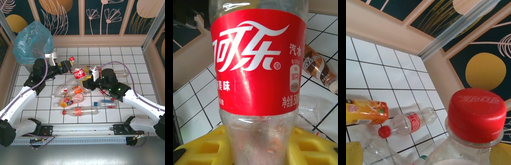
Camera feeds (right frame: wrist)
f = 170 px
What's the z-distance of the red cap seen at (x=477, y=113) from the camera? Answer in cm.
About 8.1 centimeters from the camera.
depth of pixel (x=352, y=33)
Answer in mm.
It's roughly 576 millimeters from the lens.
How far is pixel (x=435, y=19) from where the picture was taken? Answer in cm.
The camera is 73.6 centimeters from pixel (x=435, y=19).
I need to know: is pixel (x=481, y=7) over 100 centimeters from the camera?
nope
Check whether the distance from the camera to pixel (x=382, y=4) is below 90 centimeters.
yep
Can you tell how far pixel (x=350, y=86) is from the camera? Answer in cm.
Somewhere near 44.7 centimeters.
